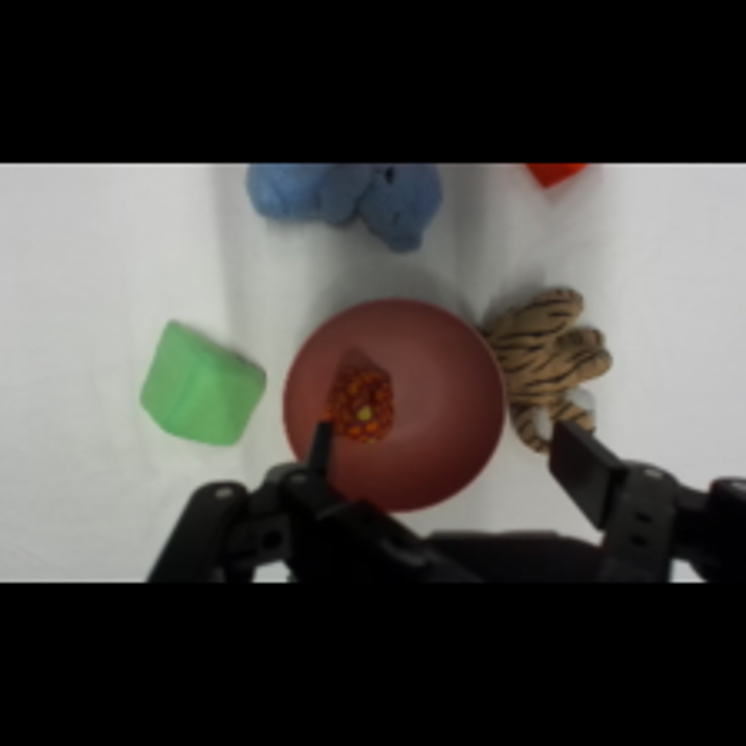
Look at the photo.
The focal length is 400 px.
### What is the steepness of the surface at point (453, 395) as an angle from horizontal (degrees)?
About 40°.

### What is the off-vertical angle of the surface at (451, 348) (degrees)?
About 35°.

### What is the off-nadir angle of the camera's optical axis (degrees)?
About 10°.

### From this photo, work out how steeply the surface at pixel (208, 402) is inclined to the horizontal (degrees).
About 37°.

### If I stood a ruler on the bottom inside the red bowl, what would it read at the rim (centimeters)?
About 5.2 cm.

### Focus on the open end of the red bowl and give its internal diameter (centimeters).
About 16.2 cm.

